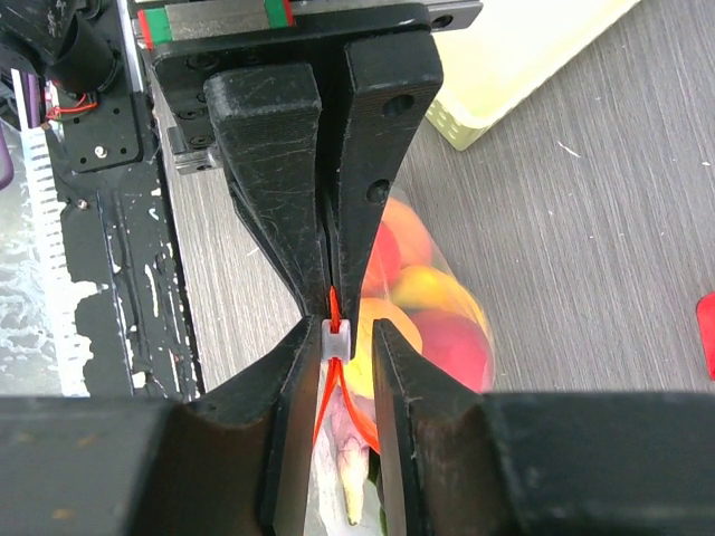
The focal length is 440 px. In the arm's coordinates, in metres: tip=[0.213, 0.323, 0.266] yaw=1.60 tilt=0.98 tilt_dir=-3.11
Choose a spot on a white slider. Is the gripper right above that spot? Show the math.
White slider: pixel (336, 341)
Going straight down, the gripper lands at: (345, 325)
Gap right in the picture ≈ -0.003 m
Gap up in the picture ≈ -0.005 m
Picture right, in the arm's axes = (cos(yaw), sin(yaw)) = (cos(1.60), sin(1.60)) = (-0.029, 1.000)
Picture up, in the arm's axes = (-sin(yaw), cos(yaw)) = (-1.000, -0.029)
Move = gap right · picture right + gap up · picture up = -0.003 · (-0.029, 1.000) + (-0.005) · (-1.000, -0.029) = (0.005, -0.003) m
New position = tip + move = (0.213, 0.323) + (0.005, -0.003) = (0.218, 0.320) m
Distance to move = √(0.005² + (-0.003)²) = 0.006 m
Lined up (within 0.02 m)? 0.006 < 0.02, so yes
